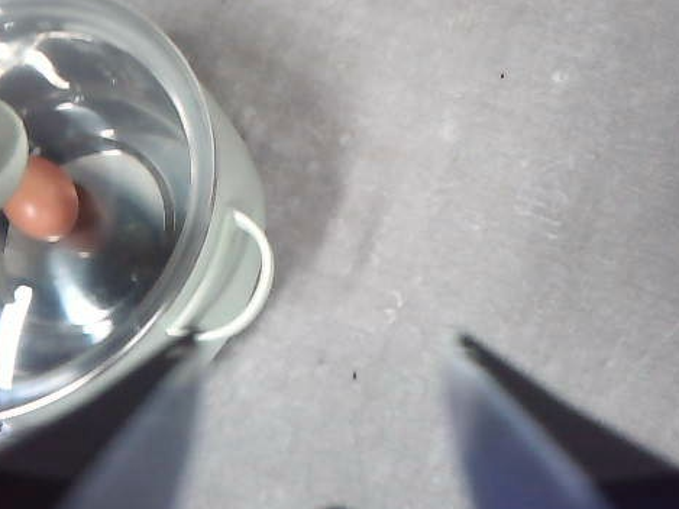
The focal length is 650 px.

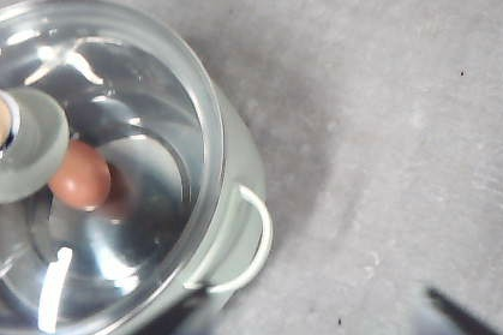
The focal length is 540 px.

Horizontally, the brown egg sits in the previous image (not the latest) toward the left.
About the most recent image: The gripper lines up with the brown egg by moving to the left.
